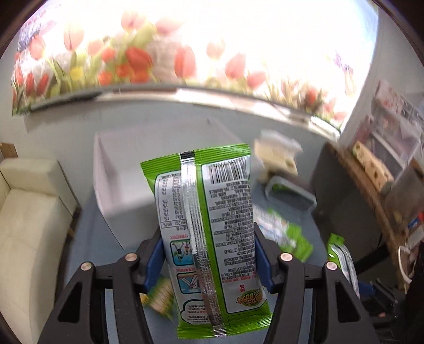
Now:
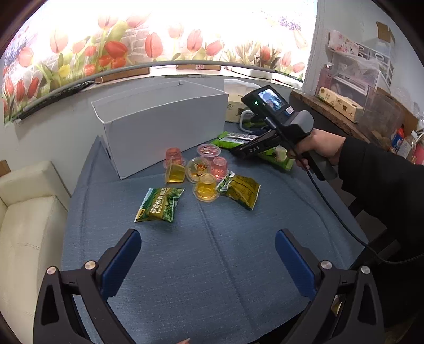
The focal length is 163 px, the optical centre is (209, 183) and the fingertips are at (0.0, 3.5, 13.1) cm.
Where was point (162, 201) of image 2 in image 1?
[164, 298]
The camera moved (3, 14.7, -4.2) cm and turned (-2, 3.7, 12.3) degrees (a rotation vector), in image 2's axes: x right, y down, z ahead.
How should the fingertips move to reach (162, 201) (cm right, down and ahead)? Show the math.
Match in image 1: (164, 298)
Lens distortion: too large to triangulate
Depth ≈ 23.2 cm
Right of the camera ≈ -7.0 cm
Down from the camera ≈ 2.6 cm
Offset = (right, down, depth) - fingertips = (-7.0, 2.6, 23.2) - (0.0, 3.5, 13.1) = (-7.0, -0.9, 10.1) cm
Between the fingers? no
